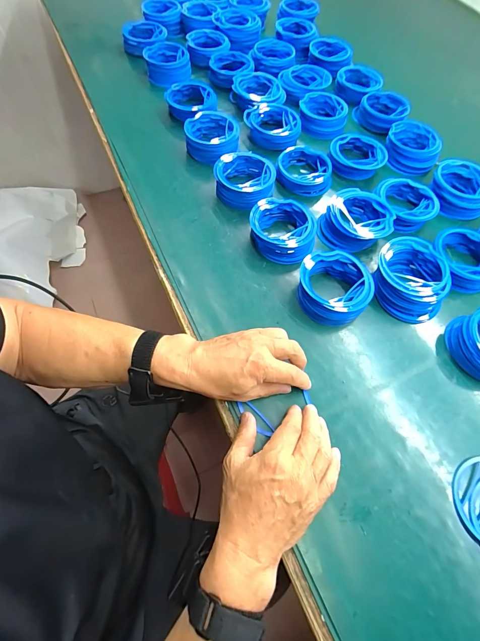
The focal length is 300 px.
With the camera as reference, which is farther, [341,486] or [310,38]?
[310,38]

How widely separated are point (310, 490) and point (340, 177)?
1.755ft

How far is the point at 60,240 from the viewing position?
128.8 cm

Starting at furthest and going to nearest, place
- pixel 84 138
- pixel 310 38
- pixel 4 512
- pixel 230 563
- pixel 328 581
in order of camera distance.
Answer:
pixel 84 138
pixel 310 38
pixel 328 581
pixel 230 563
pixel 4 512

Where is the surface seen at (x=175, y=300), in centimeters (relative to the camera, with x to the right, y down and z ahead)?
(-9.2, -2.8, 42.9)

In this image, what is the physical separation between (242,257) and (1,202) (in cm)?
132.0

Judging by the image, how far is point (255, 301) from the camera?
434 millimetres

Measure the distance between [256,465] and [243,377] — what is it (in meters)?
0.085

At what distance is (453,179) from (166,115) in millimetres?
574

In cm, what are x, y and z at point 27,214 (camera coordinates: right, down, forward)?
(-87.8, -43.9, 125.1)

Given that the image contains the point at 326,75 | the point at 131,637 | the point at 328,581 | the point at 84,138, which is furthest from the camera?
the point at 84,138

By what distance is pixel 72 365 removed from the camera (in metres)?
0.328

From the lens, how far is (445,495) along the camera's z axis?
33.4cm

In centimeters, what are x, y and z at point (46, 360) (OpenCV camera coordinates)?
(-20.6, 4.3, 32.2)

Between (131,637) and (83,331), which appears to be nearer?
(83,331)

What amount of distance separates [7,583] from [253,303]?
348 millimetres

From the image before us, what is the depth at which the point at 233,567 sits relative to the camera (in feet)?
0.843

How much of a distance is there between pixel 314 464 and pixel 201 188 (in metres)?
0.466

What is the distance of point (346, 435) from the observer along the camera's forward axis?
0.357 meters

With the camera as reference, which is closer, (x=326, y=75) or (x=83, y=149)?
(x=326, y=75)

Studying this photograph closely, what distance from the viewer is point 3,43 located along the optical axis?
978 millimetres

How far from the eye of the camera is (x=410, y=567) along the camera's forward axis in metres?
0.303

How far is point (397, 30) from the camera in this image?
4.119 feet
